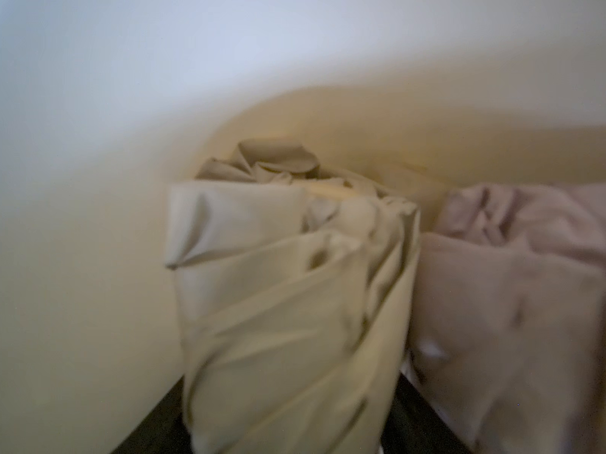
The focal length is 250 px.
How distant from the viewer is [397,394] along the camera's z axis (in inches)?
3.02

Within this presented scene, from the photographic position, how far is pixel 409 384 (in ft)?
0.269

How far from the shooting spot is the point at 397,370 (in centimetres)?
7.9

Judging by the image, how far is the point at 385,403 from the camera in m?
0.073

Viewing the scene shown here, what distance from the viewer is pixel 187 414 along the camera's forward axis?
6.6 centimetres

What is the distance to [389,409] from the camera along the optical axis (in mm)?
76

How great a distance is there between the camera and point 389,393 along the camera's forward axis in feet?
0.244

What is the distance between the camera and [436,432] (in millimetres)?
64

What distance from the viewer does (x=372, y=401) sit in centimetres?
7.0
